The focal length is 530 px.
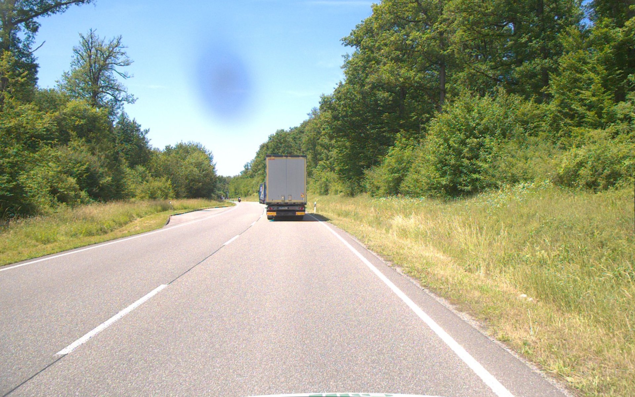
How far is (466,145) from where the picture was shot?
27.7m

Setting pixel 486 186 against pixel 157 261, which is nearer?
pixel 157 261

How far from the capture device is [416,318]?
6.72 meters

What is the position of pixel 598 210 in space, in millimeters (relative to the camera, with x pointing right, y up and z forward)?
(7186, -383, 13923)

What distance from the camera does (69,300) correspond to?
7.82 m

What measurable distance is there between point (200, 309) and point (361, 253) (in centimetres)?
754

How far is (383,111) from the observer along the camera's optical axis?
69.4 metres

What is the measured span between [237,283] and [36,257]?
268 inches

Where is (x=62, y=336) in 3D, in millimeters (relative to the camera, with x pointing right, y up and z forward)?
(-2836, -1466, 5809)

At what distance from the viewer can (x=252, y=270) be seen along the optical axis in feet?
36.2

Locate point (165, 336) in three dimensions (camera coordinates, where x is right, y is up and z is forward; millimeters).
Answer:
(-1749, -1491, 5933)

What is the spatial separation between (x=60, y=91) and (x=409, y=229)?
73.5 meters

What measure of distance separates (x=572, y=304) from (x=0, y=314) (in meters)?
7.92

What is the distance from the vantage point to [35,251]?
14884 millimetres

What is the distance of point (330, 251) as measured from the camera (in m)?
14.9

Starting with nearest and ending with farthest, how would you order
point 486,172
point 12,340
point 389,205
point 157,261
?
point 12,340, point 157,261, point 486,172, point 389,205

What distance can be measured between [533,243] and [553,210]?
10.4ft

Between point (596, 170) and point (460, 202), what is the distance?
27.5ft

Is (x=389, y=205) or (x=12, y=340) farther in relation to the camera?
(x=389, y=205)

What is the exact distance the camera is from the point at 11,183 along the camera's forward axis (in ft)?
87.2

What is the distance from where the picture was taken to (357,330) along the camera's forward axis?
6116 mm

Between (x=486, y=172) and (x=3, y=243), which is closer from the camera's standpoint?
(x=3, y=243)

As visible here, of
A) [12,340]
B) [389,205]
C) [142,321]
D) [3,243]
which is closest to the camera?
[12,340]
